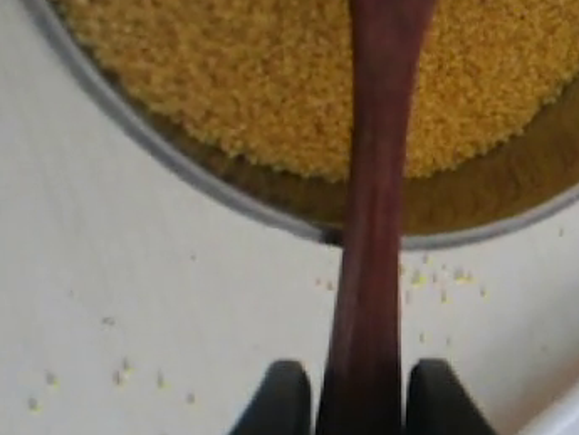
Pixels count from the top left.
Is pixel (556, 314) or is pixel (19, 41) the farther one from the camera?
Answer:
Pixel (556, 314).
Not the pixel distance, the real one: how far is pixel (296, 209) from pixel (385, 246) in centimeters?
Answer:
2.3 centimeters.
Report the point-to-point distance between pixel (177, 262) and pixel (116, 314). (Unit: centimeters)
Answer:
1.6 centimeters.
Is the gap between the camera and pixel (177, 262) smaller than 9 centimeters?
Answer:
No.
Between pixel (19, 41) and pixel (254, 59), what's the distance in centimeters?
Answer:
5.1 centimeters.
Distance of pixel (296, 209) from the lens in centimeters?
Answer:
12.3 centimeters.
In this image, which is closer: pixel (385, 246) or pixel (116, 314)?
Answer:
Pixel (385, 246).
